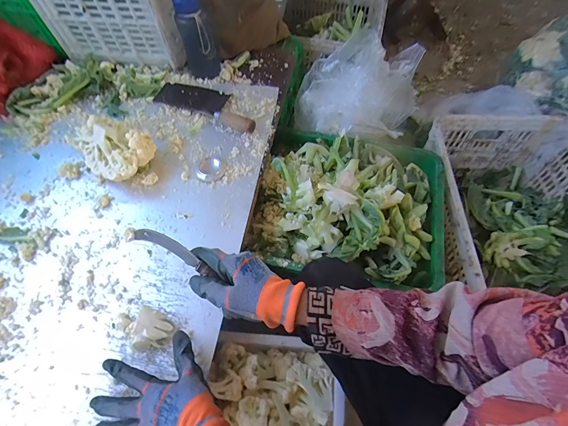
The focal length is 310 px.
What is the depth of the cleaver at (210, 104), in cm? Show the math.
Edge pixels: (159, 91), (255, 125)
Actual size ≈ 24.1 cm
Size in the image = √((255 − 159)² + (125 − 91)²) = 102 px
Depth = focal length × actual size / size in the image = 310 × 24.1 / 102 = 73.2 cm
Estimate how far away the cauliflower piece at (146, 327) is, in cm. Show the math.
Edge pixels: (140, 307), (165, 343)
Actual size ≈ 6.8 cm
Size in the image = √((165 − 140)² + (343 − 307)²) = 44 px
Depth = focal length × actual size / size in the image = 310 × 6.8 / 44 = 47.9 cm
